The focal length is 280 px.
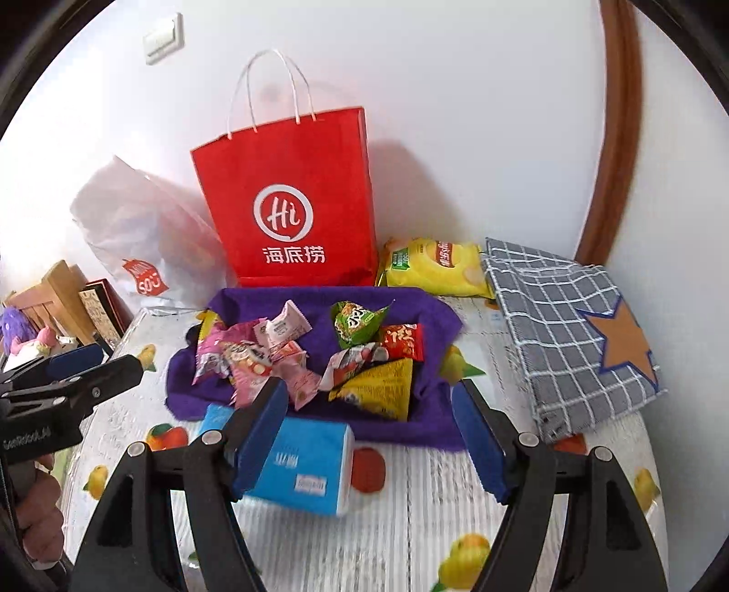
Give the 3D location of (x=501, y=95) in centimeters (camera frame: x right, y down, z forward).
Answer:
(20.6, -33.7, 30.8)

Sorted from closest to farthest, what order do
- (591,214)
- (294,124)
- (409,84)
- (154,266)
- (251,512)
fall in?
1. (251,512)
2. (294,124)
3. (409,84)
4. (154,266)
5. (591,214)

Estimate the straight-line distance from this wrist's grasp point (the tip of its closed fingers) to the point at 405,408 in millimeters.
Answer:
172

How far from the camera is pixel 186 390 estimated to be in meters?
0.30

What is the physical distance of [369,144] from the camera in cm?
38.4

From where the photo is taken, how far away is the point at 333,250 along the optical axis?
0.37 meters

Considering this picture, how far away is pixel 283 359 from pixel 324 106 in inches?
14.54

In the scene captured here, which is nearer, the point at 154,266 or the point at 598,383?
the point at 598,383

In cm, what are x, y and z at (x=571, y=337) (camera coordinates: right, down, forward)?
(28.7, 3.9, 32.6)

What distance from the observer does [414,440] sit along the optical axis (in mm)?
262

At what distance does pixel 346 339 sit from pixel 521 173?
40.6 cm

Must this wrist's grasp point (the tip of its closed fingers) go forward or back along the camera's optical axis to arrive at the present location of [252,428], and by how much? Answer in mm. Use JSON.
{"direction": "back", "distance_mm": 56}

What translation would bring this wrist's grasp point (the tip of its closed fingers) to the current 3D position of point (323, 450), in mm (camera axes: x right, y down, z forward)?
(-41, 83, 88)

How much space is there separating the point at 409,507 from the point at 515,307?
0.27 meters

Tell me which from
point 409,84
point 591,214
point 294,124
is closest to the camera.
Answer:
point 294,124

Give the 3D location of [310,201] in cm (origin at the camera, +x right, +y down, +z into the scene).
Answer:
(-7.4, -13.3, 32.1)

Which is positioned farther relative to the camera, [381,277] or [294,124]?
[381,277]

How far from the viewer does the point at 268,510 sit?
8.60 inches

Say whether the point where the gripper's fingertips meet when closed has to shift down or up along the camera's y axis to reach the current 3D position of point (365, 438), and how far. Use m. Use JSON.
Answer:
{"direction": "down", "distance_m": 0.096}

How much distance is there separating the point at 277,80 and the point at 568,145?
502mm

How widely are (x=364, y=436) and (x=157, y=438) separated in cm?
28.3

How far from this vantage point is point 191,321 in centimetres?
42.2

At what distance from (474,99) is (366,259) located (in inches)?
12.26

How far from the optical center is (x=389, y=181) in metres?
0.43

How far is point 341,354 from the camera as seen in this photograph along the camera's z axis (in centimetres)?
30.8

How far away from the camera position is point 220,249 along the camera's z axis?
428 millimetres

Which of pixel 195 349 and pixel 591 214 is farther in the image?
pixel 591 214
